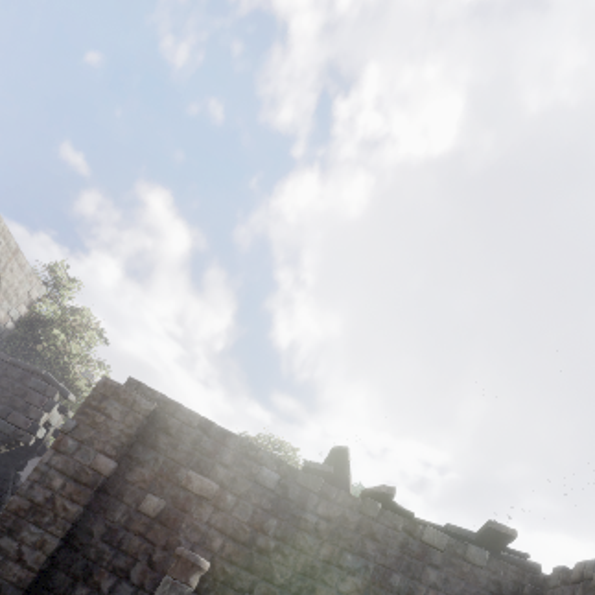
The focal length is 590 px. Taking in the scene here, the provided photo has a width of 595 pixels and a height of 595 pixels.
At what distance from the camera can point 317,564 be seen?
11.4 m

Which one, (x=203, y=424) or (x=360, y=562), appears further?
(x=203, y=424)

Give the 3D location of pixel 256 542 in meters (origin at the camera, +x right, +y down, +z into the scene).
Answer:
(-0.85, 5.13, 11.59)

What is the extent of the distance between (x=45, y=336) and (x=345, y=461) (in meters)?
18.6

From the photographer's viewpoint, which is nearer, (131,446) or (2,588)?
(2,588)

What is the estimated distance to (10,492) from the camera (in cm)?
2149

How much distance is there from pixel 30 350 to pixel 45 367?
119 cm

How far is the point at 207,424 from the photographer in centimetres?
1285

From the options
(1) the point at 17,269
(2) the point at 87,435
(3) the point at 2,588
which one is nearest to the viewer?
(3) the point at 2,588

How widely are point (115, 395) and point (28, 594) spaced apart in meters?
4.19

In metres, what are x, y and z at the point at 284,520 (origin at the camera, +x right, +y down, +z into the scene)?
(-0.27, 4.77, 11.88)

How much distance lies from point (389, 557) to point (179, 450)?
5.04 meters

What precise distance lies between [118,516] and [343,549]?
467 centimetres

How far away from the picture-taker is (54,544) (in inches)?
435

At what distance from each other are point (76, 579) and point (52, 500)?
63.8 inches

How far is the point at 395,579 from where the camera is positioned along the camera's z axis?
11.3 metres

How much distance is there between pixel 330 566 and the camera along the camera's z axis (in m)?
11.4

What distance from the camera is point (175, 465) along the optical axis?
1234 cm

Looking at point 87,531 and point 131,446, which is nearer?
point 87,531

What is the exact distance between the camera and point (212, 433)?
12758 millimetres

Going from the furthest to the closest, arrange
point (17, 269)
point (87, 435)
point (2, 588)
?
point (17, 269), point (87, 435), point (2, 588)

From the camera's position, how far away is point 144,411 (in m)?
12.5

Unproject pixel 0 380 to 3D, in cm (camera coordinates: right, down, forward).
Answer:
(-980, 298, 2024)
